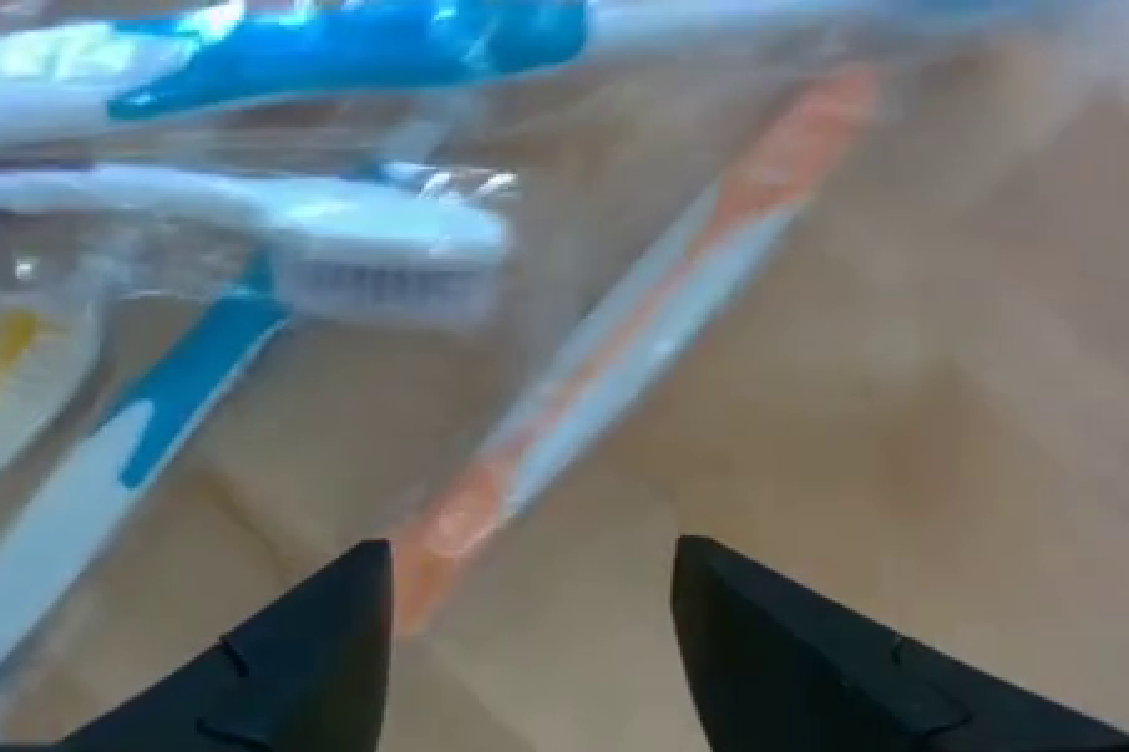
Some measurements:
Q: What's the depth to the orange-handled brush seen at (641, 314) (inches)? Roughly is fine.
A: 5in
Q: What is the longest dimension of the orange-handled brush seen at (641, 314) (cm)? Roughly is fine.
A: 10cm
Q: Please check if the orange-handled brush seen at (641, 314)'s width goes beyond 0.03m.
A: no
